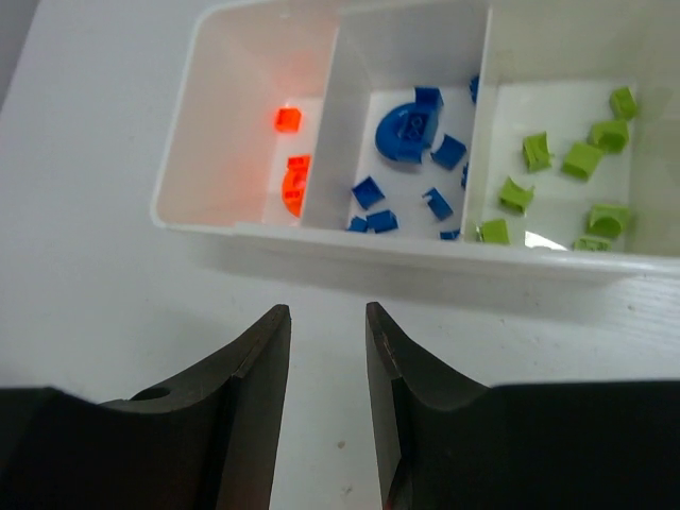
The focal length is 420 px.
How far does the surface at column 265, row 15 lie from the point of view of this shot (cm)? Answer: 24.9 centimeters
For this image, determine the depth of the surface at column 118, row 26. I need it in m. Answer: 0.450 meters
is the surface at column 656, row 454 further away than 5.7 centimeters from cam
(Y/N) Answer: N
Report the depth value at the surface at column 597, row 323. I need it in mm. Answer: 225 millimeters
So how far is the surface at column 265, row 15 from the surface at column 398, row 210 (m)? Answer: 0.144 meters
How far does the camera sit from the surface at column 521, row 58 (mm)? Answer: 242 millimeters
